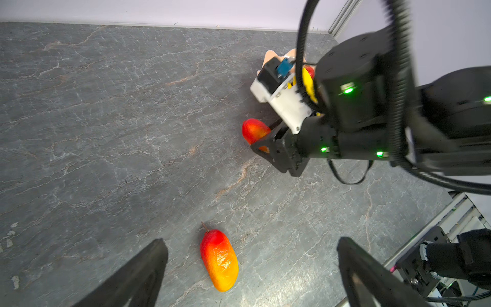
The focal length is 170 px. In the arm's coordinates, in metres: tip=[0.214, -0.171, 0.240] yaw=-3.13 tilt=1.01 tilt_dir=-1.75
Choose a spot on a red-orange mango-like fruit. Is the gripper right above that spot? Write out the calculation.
Red-orange mango-like fruit: at (219, 260)
Where the gripper would land: (209, 253)
Error right in the image ≈ 0.015 m
Error up in the image ≈ -0.008 m
Image right, in the arm's axes = (cos(yaw), sin(yaw)) = (cos(-3.13), sin(-3.13)) = (-1.000, -0.012)
Image up, in the arm's axes = (-sin(yaw), cos(yaw)) = (0.012, -1.000)
Move = error right · image right + error up · image up = 0.015 · (-1.000, -0.012) + (-0.008) · (0.012, -1.000) = (-0.015, 0.008) m
Target = tip + move = (0.214, -0.171) + (-0.015, 0.008) = (0.199, -0.163) m
Length of the move = √((-0.015)² + 0.008²) = 0.017 m
Lined up (within 0.02 m)? 0.017 < 0.02, so yes
